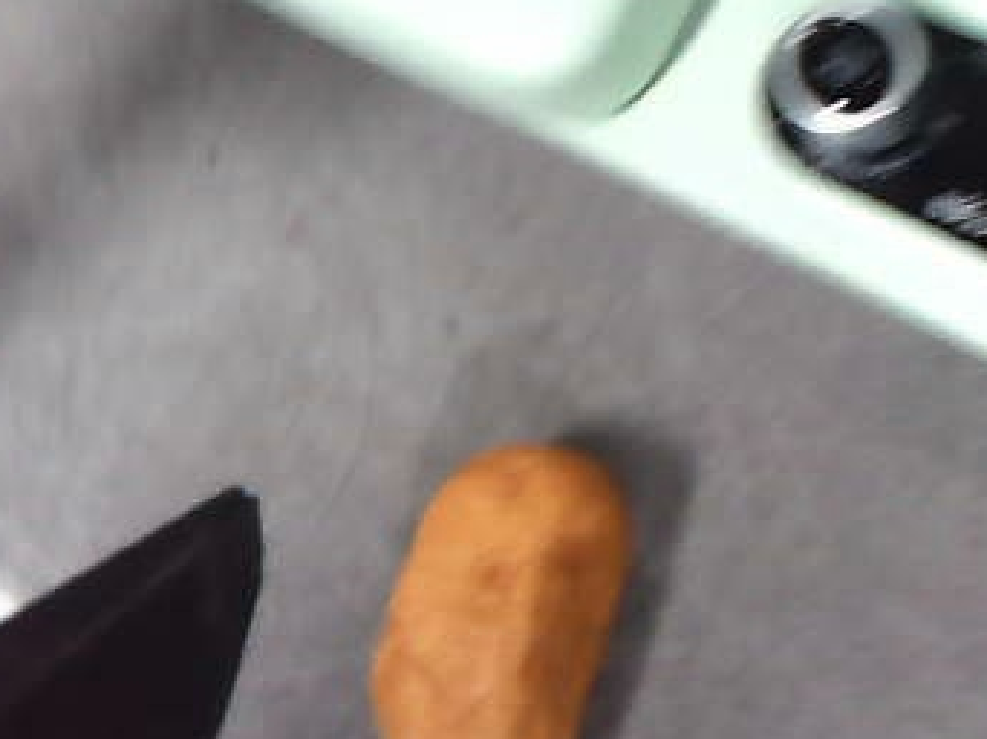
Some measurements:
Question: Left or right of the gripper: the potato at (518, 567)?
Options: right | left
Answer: left

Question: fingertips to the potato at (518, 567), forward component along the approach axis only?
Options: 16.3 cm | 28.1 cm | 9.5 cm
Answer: 16.3 cm

